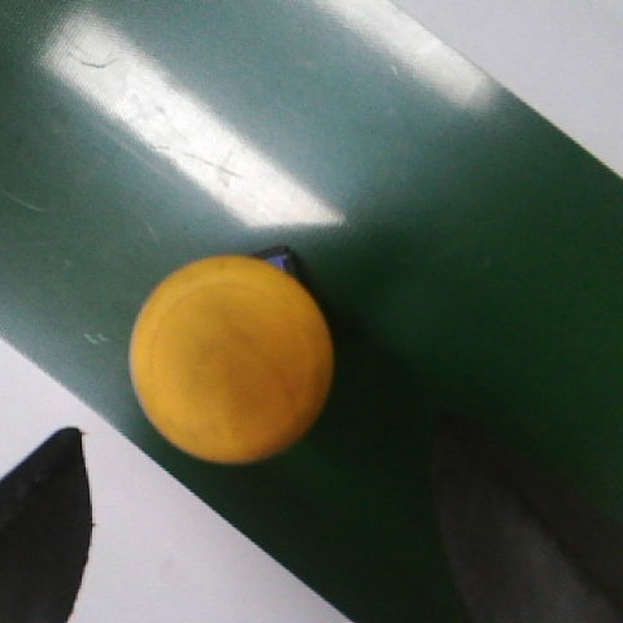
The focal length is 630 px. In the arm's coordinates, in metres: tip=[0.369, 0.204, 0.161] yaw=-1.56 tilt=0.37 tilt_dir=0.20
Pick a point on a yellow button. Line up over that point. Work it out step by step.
Yellow button: at (234, 357)
Going straight down, the gripper lands at: (267, 465)
Offset right in the image ≈ -0.006 m
Offset up in the image ≈ 0.021 m
Image right, in the arm's axes = (cos(yaw), sin(yaw)) = (cos(-1.56), sin(-1.56)) = (0.011, -1.000)
Image up, in the arm's axes = (-sin(yaw), cos(yaw)) = (1.000, 0.011)
Move = offset right × image right + offset up × image up = -0.006 × (0.011, -1.000) + 0.021 × (1.000, 0.011) = (0.021, 0.006) m
Goal = tip + move = (0.369, 0.204) + (0.021, 0.006) = (0.390, 0.210) m
Distance to move = √(0.021² + 0.006²) = 0.022 m
Already lined up (within 0.02 m)? 0.022 ≥ 0.02, so no
